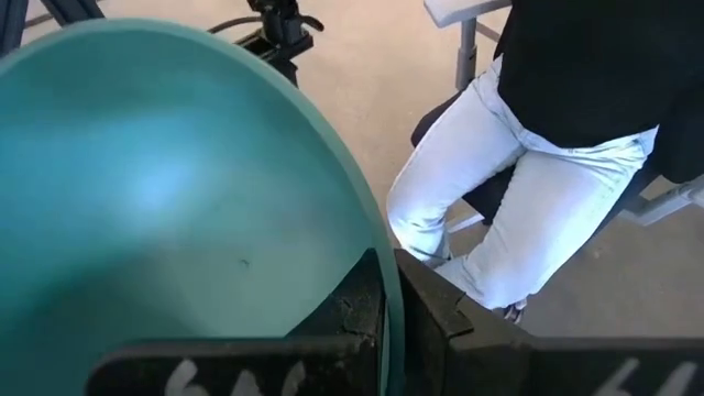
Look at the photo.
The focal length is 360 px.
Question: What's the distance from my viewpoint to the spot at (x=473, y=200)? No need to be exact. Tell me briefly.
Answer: I'd say 91 cm.

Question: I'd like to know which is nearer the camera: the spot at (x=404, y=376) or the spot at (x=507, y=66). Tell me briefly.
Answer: The spot at (x=404, y=376), by the look of it.

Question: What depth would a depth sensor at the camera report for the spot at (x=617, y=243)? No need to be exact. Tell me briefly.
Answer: The depth is 137 cm.

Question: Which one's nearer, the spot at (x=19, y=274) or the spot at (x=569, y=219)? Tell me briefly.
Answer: The spot at (x=19, y=274) is closest.

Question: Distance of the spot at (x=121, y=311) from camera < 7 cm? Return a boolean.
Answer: False

